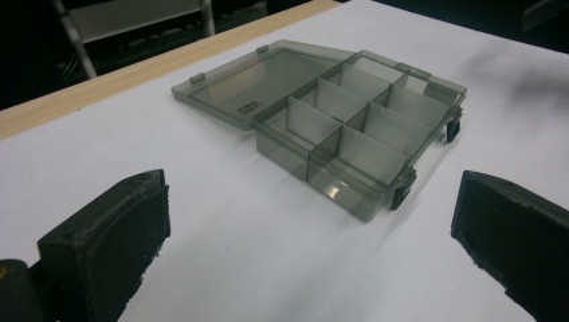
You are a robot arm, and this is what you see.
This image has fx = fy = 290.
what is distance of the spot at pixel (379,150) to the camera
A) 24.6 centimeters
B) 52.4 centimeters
A

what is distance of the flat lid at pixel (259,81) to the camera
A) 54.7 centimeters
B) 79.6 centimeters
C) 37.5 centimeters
C

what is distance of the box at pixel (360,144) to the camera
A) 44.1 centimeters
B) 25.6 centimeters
B

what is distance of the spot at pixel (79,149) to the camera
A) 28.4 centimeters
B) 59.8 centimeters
A

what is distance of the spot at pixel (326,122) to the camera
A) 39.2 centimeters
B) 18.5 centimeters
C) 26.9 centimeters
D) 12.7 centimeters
C

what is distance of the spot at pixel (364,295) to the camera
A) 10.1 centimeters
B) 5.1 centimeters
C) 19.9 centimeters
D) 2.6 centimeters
C

